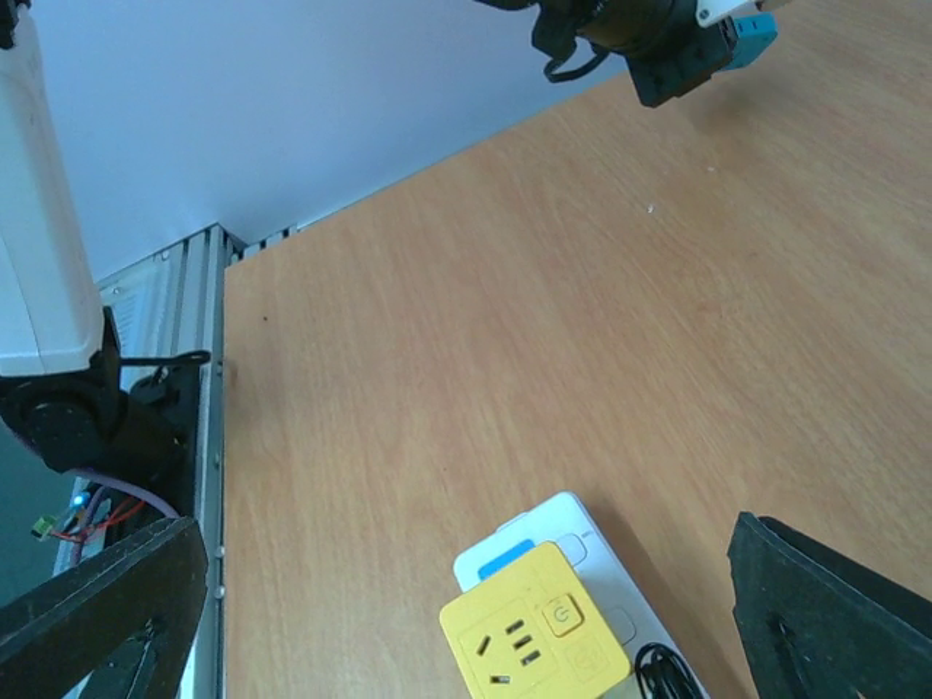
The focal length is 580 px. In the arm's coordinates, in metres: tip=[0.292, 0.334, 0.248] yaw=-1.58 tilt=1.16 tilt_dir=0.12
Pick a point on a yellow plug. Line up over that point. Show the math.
Yellow plug: at (529, 634)
Going straight down, the gripper lands at: (589, 691)
Error right in the picture ≈ -0.021 m
Error up in the picture ≈ 0.020 m
Picture right, in the arm's axes = (cos(yaw), sin(yaw)) = (cos(-1.58), sin(-1.58)) = (-0.009, -1.000)
Picture up, in the arm's axes = (-sin(yaw), cos(yaw)) = (1.000, -0.009)
Move = error right · picture right + error up · picture up = -0.021 · (-0.009, -1.000) + 0.020 · (1.000, -0.009) = (0.020, 0.021) m
New position = tip + move = (0.292, 0.334) + (0.020, 0.021) = (0.312, 0.355) m
Length of the move = √(0.020² + 0.021²) = 0.029 m
Already lined up (within 0.02 m)? 0.029 ≥ 0.02, so no
